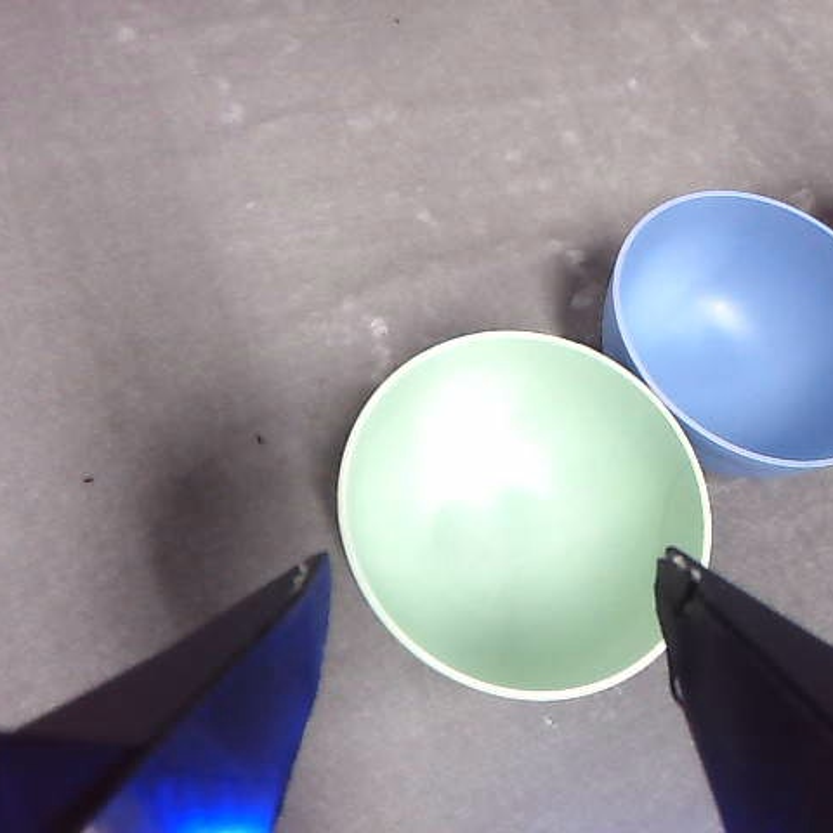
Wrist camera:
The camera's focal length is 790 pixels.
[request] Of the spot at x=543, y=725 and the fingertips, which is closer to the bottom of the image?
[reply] the spot at x=543, y=725
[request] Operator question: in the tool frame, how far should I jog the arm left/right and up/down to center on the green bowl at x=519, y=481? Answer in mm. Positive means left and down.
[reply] [-12, 90]
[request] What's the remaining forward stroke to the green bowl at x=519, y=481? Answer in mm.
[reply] 229
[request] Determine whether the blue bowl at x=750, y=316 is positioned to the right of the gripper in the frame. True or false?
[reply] true
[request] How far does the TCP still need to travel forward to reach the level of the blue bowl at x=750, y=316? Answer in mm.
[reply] 322
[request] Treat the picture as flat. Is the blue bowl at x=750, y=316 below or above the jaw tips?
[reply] above
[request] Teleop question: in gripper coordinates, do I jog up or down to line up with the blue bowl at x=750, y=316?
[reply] down
